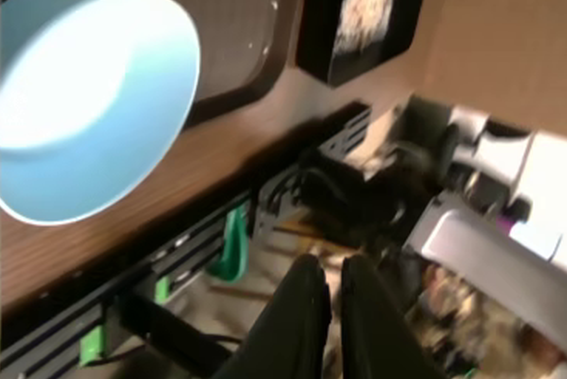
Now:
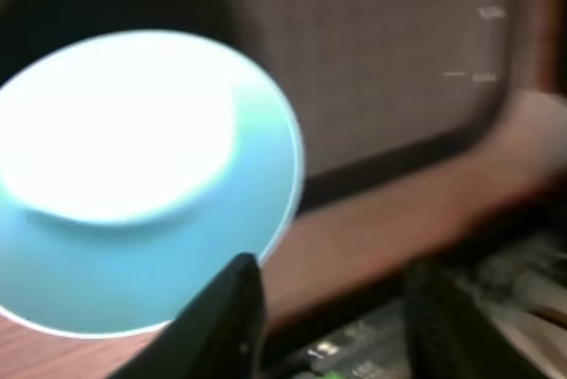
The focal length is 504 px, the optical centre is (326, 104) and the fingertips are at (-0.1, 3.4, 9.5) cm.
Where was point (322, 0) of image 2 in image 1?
out of view
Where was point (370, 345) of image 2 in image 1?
[188, 252]
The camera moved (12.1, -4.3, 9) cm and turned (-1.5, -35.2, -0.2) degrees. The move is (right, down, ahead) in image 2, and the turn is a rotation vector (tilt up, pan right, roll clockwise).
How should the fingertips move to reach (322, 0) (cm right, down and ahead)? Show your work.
In image 1: out of view, so can't triangulate
Depth ~ 24.0 cm
Right of the camera = (x - centre x) * depth / focal length = (322 - 326) * 24.0 / 504 = -0.2 cm
Down from the camera = (y - centre y) * depth / focal length = (0 - 104) * 24.0 / 504 = -5.0 cm
Offset = (right, down, depth) - fingertips = (-0.2, -5.0, 24.0) - (-0.1, 3.4, 9.5) = (-0.1, -8.4, 14.5) cm
Would closing now pinch that exact spot? no
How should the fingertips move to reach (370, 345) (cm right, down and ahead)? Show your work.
In image 1: (188, 252)
Lens distortion: small
Without the rotation = (188, 252) rotated by (1.5, 35.2, 0.2) degrees = (508, 241)
Parallax in x = 508 - 370 = 138 px
Pixels from centre = 508 - 326 = 182 px
Depth = (focal length * move right - pixels from centre * move ahead) / parallax = (504 * 12.1 - 182 * 9) / 138 = (6098.4 - 1638) / 138 = 4460.4 / 138 = 32.3 cm
Right of the camera ~ 2.8 cm
Down from the camera ~ 15.6 cm
Offset = (right, down, depth) - fingertips = (2.8, 15.6, 32.3) - (-0.1, 3.4, 9.5) = (2.9, 12.2, 22.8) cm
Would closing now pinch that exact spot? no
